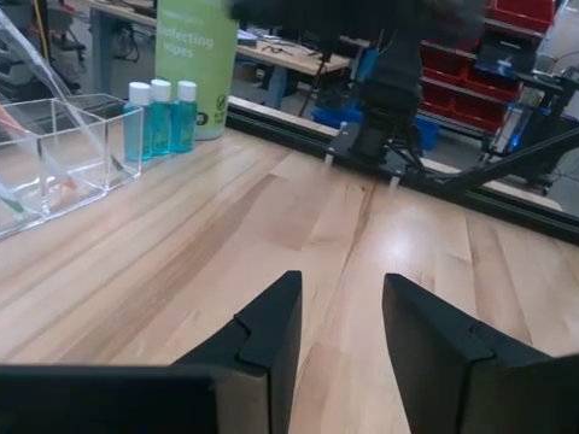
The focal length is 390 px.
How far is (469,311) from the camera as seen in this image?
1.195ft

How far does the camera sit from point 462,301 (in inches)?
14.75

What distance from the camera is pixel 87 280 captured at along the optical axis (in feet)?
0.977

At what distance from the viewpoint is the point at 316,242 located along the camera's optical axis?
1.351ft

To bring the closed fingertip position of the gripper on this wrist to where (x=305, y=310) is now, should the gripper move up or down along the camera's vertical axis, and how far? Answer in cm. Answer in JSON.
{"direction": "down", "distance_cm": 5.7}

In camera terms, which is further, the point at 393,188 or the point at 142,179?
the point at 393,188

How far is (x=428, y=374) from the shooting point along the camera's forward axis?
0.242 ft

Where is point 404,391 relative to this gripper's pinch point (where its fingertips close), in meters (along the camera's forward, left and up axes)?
(-0.022, -0.012, -0.019)

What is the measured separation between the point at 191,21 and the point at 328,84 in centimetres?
174.2

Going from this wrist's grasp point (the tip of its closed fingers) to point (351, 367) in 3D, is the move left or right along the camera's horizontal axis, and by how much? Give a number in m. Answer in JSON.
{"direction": "right", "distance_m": 0.031}

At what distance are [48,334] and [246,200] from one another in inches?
9.79

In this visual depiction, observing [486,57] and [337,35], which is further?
[486,57]

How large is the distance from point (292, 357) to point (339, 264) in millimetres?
304

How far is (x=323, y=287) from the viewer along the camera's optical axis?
1.150 feet

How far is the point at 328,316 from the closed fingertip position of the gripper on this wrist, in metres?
0.220

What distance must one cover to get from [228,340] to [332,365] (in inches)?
9.03

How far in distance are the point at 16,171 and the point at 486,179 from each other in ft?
1.903

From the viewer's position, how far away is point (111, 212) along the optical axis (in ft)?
1.243

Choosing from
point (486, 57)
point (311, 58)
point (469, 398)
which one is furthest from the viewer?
point (486, 57)

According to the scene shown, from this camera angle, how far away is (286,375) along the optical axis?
76 mm

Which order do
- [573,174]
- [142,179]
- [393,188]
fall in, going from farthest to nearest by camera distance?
1. [573,174]
2. [393,188]
3. [142,179]

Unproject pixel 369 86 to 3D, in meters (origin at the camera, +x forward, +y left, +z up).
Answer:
(0.547, -0.114, 0.184)

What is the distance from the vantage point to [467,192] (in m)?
0.590

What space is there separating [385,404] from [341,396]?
0.098ft

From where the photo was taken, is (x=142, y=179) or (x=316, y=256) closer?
(x=316, y=256)

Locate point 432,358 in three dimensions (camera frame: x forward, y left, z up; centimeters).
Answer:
(7.2, -2.7, -2.7)

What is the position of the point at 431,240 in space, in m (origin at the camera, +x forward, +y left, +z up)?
(0.470, -0.173, -0.029)
